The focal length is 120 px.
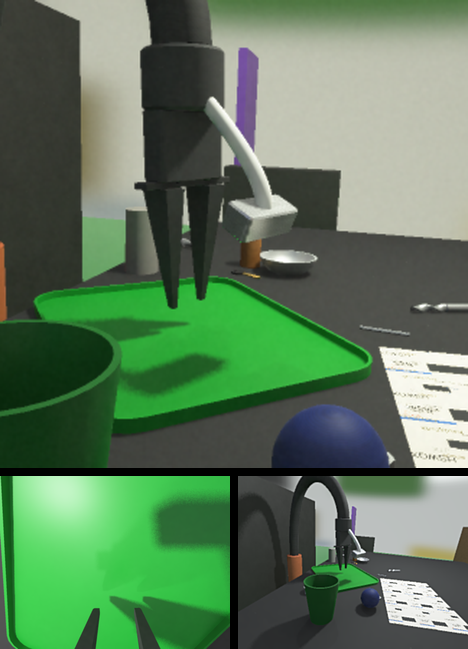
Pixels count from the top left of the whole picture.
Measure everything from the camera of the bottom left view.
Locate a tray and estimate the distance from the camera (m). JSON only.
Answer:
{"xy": [115, 559], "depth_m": 0.115}

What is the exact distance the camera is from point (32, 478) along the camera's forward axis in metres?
0.092

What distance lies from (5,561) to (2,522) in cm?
3.5

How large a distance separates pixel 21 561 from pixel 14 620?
92 millimetres

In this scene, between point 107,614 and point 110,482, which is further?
point 107,614

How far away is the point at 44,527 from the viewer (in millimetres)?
106

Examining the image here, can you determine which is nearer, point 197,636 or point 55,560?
point 55,560

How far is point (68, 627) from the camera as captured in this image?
157 millimetres

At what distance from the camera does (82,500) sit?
0.097m

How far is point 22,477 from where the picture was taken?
0.302 feet

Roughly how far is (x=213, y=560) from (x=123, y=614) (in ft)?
0.347

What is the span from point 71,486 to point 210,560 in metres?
0.133

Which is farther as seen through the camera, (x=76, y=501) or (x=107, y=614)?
(x=107, y=614)

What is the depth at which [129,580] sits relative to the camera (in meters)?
0.124

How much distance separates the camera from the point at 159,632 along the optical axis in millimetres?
153

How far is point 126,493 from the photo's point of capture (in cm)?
9.3

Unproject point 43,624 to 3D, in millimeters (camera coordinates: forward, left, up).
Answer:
(158, 92, -79)

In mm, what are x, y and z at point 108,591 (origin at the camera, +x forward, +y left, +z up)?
(131, 6, -31)
